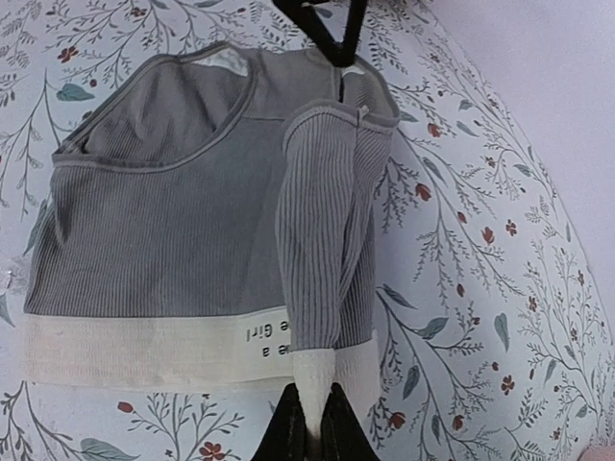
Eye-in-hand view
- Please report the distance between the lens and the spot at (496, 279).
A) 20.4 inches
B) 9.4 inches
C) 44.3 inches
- B)
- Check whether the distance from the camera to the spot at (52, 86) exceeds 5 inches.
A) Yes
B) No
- A)
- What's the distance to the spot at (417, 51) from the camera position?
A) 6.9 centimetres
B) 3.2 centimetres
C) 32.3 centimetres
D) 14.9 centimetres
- C)
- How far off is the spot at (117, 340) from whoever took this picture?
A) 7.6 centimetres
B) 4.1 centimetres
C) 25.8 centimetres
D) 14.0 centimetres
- D)
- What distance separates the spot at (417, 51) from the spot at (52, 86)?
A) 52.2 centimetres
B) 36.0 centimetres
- B)
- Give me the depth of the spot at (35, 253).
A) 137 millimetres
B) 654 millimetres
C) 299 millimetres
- A)
